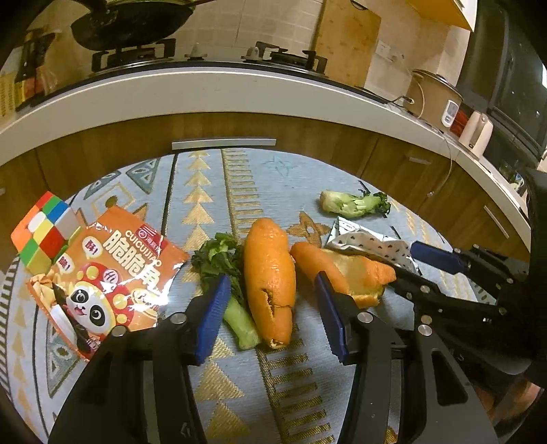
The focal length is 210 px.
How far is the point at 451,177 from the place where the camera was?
0.536m

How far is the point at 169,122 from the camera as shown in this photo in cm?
20.9

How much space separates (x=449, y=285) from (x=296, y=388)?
0.659ft

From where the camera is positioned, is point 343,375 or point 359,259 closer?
point 343,375

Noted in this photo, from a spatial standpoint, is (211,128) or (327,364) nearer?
(327,364)

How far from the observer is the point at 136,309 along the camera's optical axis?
10.5 cm

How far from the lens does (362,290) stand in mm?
127

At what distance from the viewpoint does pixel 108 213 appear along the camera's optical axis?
0.379 feet

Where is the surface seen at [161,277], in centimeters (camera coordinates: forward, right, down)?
(12.6, -7.6, 3.5)

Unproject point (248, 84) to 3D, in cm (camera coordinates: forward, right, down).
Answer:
(20.3, -2.9, -16.4)

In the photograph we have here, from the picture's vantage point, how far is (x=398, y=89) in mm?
849

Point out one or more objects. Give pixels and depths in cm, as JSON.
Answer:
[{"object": "long orange peel", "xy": [270, 273], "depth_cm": 11.7}, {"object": "patterned rug", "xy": [212, 178], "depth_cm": 21.2}]

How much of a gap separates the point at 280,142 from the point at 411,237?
221mm

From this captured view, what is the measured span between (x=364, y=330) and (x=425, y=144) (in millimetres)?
529

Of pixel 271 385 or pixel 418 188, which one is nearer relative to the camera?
pixel 271 385

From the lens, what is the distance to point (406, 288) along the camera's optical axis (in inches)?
4.66

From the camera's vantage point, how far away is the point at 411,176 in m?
0.495

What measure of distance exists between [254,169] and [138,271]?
0.541ft
